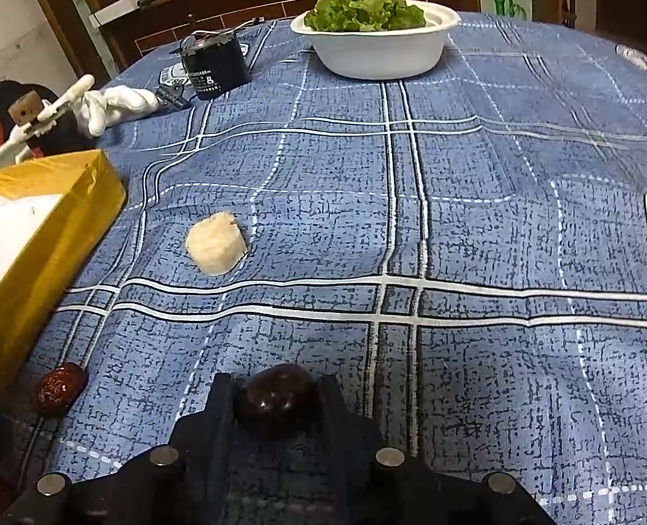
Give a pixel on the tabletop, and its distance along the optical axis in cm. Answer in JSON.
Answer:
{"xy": [520, 232], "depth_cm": 15.3}

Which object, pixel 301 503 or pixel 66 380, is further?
pixel 66 380

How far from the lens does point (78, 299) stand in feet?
0.572

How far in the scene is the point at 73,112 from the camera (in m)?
0.280

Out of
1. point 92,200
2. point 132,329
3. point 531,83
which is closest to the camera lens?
point 132,329

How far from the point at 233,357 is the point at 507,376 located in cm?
10.4

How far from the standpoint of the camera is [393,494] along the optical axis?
0.067 meters

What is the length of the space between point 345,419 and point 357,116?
21.3cm

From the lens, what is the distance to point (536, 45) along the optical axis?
317mm

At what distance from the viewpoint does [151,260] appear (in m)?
0.181

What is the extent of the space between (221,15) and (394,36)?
38.12 inches

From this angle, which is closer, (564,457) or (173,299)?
(564,457)

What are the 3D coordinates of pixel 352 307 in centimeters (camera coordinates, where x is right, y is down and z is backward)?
(1.2, 1.7, -14.6)

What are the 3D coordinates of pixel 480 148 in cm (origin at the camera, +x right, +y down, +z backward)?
(9.7, -6.9, -20.8)

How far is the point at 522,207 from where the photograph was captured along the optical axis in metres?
0.155

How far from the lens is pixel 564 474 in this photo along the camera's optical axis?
9.1 cm

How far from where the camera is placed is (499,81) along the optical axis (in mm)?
270

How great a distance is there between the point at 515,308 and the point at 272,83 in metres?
0.274

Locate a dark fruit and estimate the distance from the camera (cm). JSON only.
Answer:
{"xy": [275, 398], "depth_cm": 10.8}
